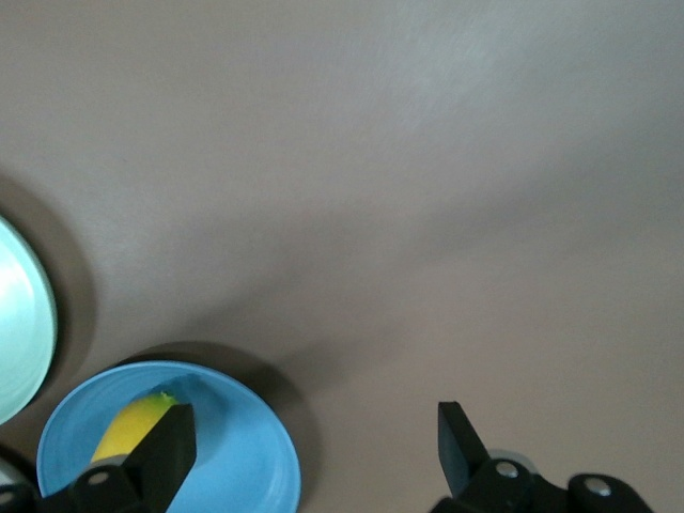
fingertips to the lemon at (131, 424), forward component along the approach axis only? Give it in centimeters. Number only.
10.8

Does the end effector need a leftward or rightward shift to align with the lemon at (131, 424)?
left

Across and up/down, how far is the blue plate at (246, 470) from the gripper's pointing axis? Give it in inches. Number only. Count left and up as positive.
[2.7, -5.2]

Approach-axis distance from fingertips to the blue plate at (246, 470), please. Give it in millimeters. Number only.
157

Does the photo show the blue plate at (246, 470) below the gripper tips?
yes

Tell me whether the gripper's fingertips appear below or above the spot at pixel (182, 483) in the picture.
above

